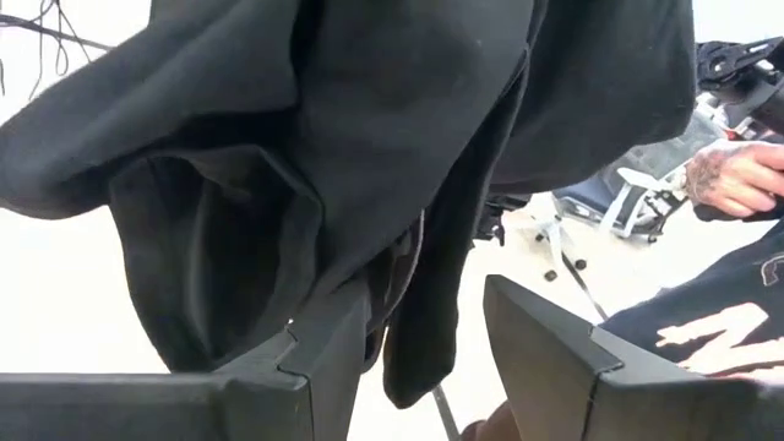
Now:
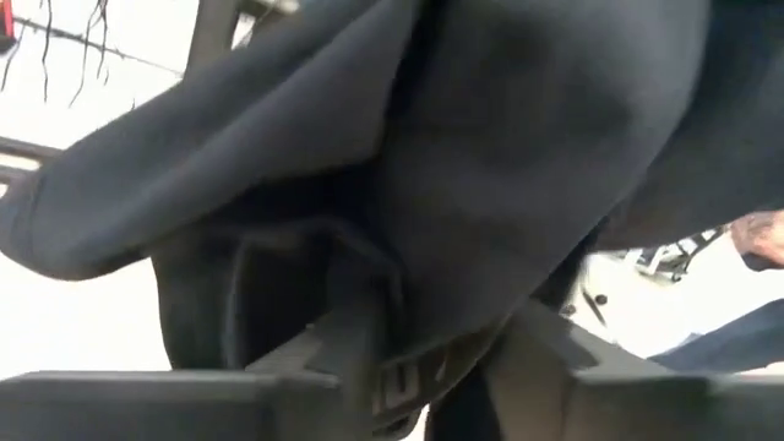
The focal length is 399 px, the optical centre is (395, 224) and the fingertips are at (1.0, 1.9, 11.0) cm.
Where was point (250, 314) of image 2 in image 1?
[210, 254]
